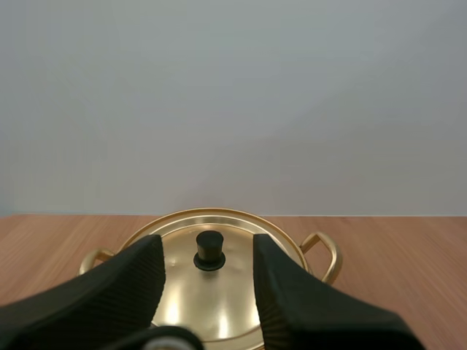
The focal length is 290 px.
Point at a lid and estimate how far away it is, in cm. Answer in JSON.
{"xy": [220, 292], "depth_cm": 21.7}
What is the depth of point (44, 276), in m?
0.320
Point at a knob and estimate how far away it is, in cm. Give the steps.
Position in the image: (209, 250)
Edge pixels: (209, 230), (209, 270)
Span in pixels = 270 - 230 = 40 px
Actual span ≈ 3.3 cm
Depth = focal length × actual span / span in pixels = 290 × 3.3 / 40 = 23.9 cm
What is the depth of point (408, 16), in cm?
34.2
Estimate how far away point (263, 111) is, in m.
0.384
